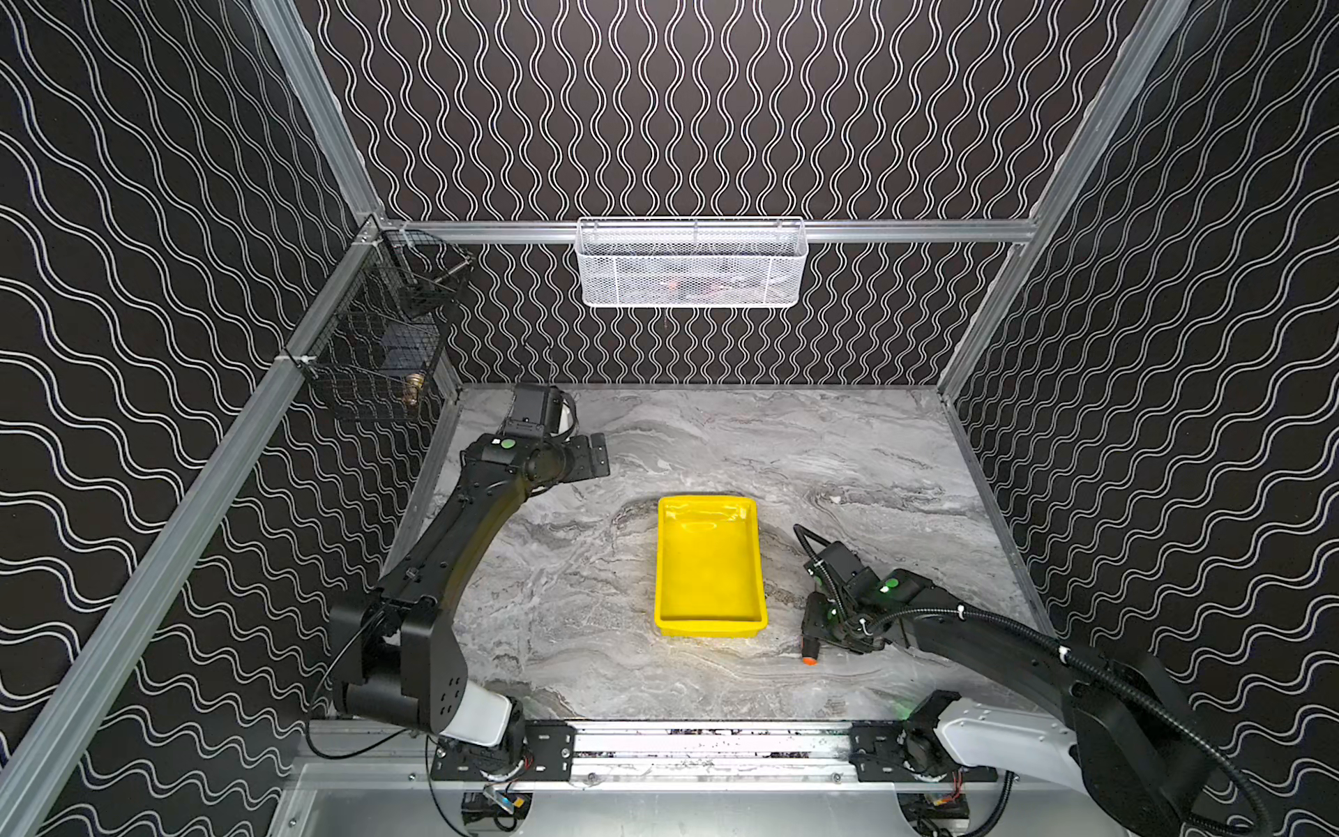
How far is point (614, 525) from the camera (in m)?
1.003
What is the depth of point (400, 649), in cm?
42.0
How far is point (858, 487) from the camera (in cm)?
105.9
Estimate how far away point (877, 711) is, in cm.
80.6
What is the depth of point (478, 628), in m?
0.880
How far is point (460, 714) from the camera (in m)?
0.543
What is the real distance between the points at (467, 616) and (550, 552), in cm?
17.3
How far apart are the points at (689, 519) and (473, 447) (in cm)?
50.0
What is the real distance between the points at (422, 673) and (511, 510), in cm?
18.9
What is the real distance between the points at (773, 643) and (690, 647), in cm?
13.9
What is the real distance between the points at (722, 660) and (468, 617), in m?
0.436
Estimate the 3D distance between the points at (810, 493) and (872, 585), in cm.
37.8
